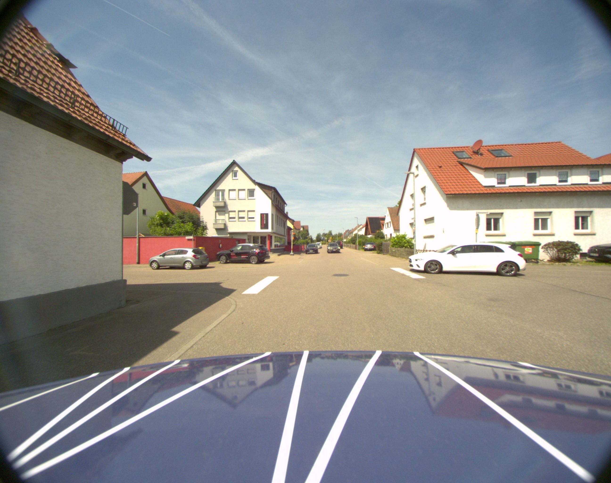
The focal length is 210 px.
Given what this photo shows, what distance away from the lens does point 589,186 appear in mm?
13738

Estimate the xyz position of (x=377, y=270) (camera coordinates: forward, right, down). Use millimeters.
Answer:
(12170, 3996, 1521)

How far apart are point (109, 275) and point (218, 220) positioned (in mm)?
24013

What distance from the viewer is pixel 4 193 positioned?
10.5ft

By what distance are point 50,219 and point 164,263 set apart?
11669 mm

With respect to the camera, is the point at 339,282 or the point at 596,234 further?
the point at 596,234

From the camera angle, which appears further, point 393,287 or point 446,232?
point 446,232

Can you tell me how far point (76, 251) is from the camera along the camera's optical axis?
4.20m

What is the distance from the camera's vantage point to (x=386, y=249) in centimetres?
2213

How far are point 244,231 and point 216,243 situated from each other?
669cm

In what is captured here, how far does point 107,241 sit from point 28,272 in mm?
1444

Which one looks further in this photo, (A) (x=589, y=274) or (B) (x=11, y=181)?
(A) (x=589, y=274)

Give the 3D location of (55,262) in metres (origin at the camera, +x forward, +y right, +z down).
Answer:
(3.86, -4.52, 0.33)

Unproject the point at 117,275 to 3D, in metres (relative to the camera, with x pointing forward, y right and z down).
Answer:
(5.03, -4.44, 0.74)

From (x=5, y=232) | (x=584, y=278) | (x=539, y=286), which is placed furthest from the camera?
(x=584, y=278)

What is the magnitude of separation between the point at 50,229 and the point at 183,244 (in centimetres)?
1562

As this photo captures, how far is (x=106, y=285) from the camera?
15.7 ft

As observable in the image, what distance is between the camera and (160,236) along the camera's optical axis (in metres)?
20.7

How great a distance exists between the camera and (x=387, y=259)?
60.5 feet

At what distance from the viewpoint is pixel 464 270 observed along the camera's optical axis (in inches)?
368

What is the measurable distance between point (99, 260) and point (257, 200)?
23.5m

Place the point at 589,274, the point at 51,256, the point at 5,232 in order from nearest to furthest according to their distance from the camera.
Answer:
the point at 5,232 < the point at 51,256 < the point at 589,274

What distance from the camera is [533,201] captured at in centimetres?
1385
